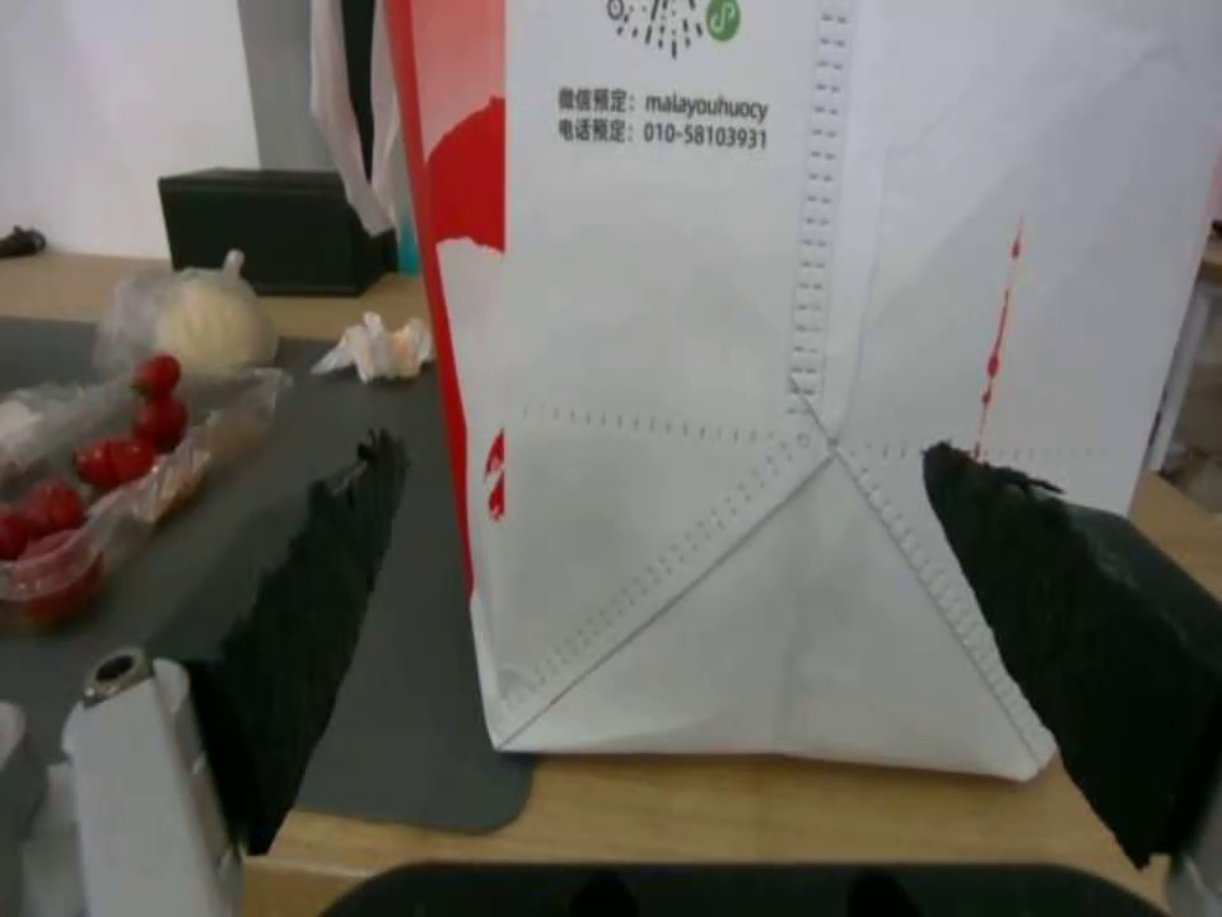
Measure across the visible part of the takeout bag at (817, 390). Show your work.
Physical size ≈ 21.2 cm
Edges: (456, 390), (1161, 390)
Size in the image = 1161 − 456 = 705 px
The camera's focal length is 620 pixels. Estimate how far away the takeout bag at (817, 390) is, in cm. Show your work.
Distance from the camera = focal length × physical size ÷ size in the image = 620 × 21.2 ÷ 705 = 18.6 cm
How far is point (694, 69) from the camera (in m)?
0.17
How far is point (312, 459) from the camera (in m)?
0.42
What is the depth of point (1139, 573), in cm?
8.4
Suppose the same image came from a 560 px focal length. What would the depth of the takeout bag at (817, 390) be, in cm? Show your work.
Distance from the camera = focal length × physical size ÷ size in the image = 560 × 21.2 ÷ 705 = 16.8 cm
